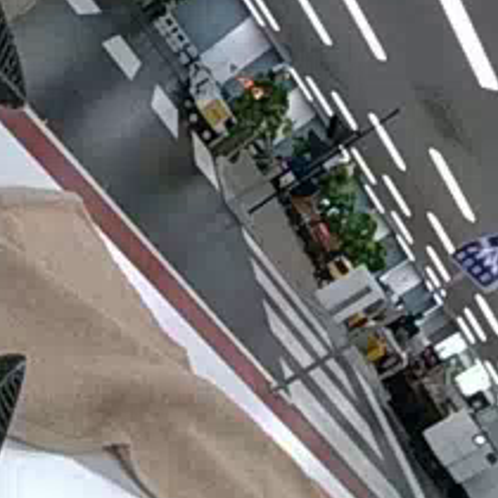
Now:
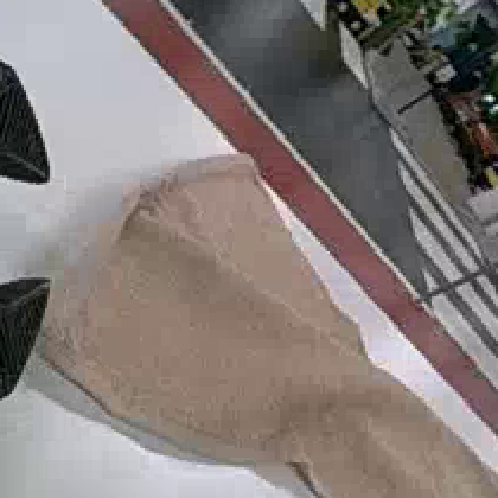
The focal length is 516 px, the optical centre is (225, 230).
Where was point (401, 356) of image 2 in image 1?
[247, 407]
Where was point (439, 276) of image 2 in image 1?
[294, 363]
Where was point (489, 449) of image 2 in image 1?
[334, 494]
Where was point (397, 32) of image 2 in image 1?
[243, 142]
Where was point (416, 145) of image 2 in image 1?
[266, 243]
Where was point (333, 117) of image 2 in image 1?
[188, 215]
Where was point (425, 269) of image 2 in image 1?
[282, 357]
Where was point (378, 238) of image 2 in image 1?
[236, 330]
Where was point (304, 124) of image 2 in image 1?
[161, 221]
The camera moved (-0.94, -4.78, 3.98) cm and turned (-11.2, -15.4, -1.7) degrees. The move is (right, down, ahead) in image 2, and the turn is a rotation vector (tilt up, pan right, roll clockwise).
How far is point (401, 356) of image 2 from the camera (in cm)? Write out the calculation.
In image 1: (247, 407)
Lens distortion: small
Without the rotation = (247, 407) rotated by (11.2, 15.4, 1.7) degrees = (383, 308)
Shift in y = 308 − 356 = -48 px
Pixels from centre = 308 − 230 = 78 px
Depth = (focal length × move down − pixels from centre × move ahead) ÷ shift = (516 × (-4.78) − 78 × 3.98) ÷ (-48) = (-2466.48 − 310.44) ÷ (-48) = -2776.92 ÷ (-48) = 57.9 cm
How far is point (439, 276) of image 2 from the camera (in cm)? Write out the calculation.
In image 1: (294, 363)
Lens distortion: small
Without the rotation = (294, 363) rotated by (11.2, 15.4, 1.7) degrees = (437, 269)
Shift in y = 269 − 276 = -7 px, too small to triangulate
Depth by eye ≈ 454.3 cm
